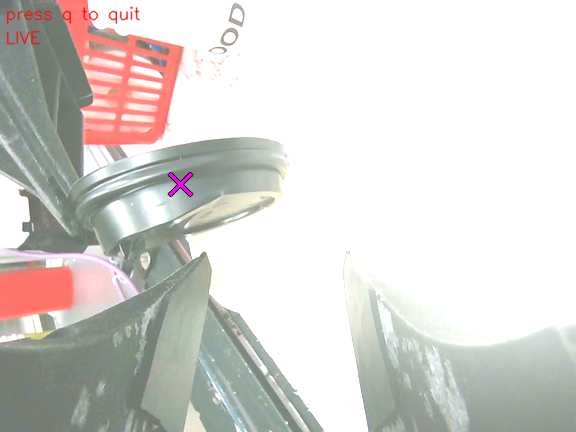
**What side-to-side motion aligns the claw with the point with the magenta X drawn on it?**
Left: 3.0 centimeters.

